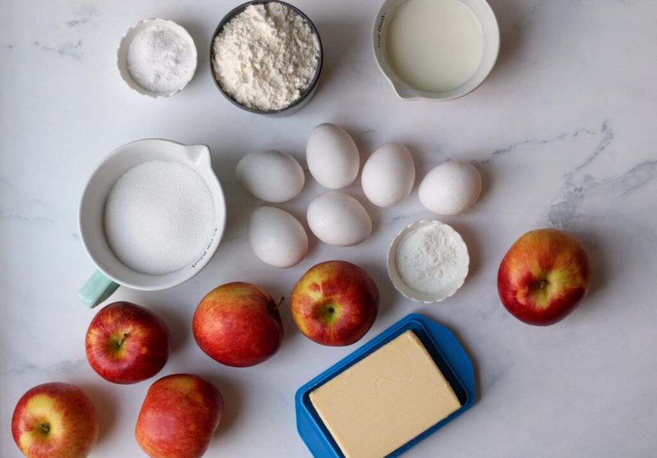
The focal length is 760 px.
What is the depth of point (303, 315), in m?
0.606
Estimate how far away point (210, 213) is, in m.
0.600
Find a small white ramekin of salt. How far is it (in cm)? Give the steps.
Pixel: (428, 262)
Endpoints: (407, 297), (449, 225)
Size in pixels = √((449 - 407)² + (297 - 225)²) = 83 px
True size ≈ 7.0 cm
Distance from the camera = focal length · true size / size in pixels = 760 · 7.0 / 83 = 64.1 cm
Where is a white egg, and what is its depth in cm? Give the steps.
Pixel: (271, 176)
Endpoints: (237, 167), (303, 183)
Size in pixels = √((303 - 237)² + (183 - 167)²) = 68 px
True size ≈ 5.5 cm
Distance from the camera = focal length · true size / size in pixels = 760 · 5.5 / 68 = 61.5 cm
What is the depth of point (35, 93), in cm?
64.9
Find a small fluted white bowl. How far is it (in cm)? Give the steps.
Pixel: (459, 264)
Endpoints: (392, 281), (467, 246)
Size in pixels = √((467 - 392)² + (281 - 246)²) = 83 px
True size ≈ 6.9 cm
Distance from the camera = focal length · true size / size in pixels = 760 · 6.9 / 83 = 63.2 cm
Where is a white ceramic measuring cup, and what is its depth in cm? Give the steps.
Pixel: (96, 212)
Endpoints: (89, 306), (184, 145)
Size in pixels = √((184 - 89)² + (306 - 145)²) = 187 px
True size ≈ 14.7 cm
Distance from the camera = focal length · true size / size in pixels = 760 · 14.7 / 187 = 59.7 cm
